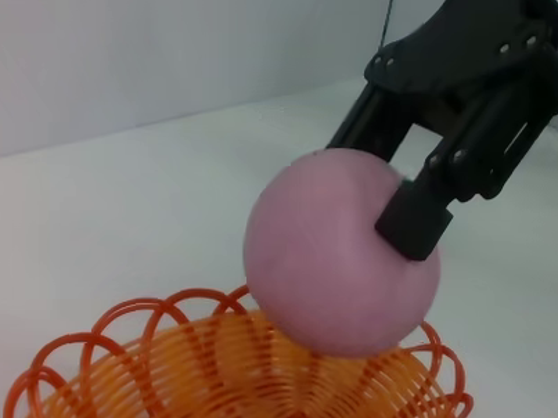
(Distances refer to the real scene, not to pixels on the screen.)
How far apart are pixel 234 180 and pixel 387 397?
0.273 meters

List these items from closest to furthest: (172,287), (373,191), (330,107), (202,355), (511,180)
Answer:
1. (373,191)
2. (202,355)
3. (172,287)
4. (511,180)
5. (330,107)

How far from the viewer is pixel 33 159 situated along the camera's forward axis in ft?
1.803

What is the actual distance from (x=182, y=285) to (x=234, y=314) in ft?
0.357

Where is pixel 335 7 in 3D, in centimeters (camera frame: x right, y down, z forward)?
(5.4, -19.1, 79.5)

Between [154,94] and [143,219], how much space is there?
17.6 cm

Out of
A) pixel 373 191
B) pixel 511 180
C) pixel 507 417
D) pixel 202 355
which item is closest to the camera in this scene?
pixel 373 191

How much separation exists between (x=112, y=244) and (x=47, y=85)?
15.1cm

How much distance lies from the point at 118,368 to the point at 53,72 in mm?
312

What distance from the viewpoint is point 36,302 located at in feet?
1.284

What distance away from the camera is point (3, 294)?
0.394 m

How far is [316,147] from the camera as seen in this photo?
659 mm

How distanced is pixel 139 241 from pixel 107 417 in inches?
7.36

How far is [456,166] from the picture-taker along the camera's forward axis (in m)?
0.246

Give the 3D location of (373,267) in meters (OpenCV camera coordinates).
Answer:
(0.028, 0.018, 0.253)

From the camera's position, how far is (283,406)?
12.38 inches

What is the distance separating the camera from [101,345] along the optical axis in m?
0.284

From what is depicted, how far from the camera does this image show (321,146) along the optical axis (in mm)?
660

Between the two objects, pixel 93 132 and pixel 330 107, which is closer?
pixel 93 132

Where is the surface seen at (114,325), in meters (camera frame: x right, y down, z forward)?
(-0.073, 0.052, 0.380)

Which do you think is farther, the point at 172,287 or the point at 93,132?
the point at 93,132

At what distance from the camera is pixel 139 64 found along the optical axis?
24.09 inches

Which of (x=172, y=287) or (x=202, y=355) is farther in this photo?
(x=172, y=287)
